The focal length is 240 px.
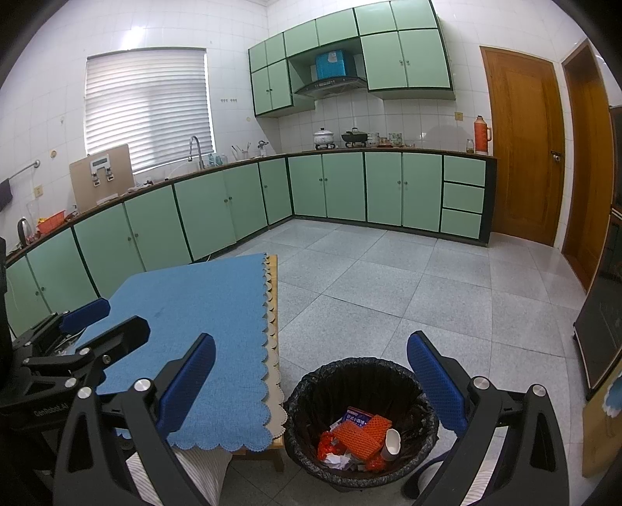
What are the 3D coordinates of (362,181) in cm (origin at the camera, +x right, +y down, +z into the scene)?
(48.4, -79.4, 212.0)

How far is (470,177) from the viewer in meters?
1.52

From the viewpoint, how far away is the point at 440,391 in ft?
0.27

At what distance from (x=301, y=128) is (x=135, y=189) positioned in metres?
2.22

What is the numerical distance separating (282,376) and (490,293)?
1277 millimetres

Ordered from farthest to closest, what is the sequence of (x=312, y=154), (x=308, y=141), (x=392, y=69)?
(x=308, y=141) > (x=312, y=154) > (x=392, y=69)

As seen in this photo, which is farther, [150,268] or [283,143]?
[283,143]

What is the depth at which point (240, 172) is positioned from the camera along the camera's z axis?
80.37 inches

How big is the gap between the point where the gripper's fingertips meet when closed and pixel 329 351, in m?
0.93

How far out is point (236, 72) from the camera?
7.002 feet

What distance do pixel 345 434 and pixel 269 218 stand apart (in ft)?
7.45

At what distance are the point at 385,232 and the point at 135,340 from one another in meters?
2.24

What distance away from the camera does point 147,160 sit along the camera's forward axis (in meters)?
1.71

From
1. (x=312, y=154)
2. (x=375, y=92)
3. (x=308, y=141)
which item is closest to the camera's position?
(x=375, y=92)

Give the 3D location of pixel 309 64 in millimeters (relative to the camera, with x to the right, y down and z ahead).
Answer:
(-21, -2479, 2164)

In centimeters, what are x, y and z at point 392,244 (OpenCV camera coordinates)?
(67.4, -18.3, 192.0)

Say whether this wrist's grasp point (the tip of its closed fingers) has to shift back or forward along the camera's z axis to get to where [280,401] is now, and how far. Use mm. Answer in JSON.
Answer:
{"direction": "forward", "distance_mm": 163}

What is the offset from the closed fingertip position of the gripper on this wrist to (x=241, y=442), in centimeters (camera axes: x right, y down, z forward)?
(-8.7, 18.1, 9.9)

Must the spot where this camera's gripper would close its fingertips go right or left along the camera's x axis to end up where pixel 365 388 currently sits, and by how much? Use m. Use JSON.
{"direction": "right", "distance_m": 0.147}

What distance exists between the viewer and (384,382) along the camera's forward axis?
1.806 feet

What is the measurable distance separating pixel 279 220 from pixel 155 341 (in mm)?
2344

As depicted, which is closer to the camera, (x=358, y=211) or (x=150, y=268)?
(x=150, y=268)

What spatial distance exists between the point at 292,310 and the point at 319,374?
75.1cm

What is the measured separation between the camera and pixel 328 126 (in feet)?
8.41

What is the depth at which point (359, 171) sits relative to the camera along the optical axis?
2090mm

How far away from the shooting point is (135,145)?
156.0cm

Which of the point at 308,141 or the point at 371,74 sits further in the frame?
the point at 308,141
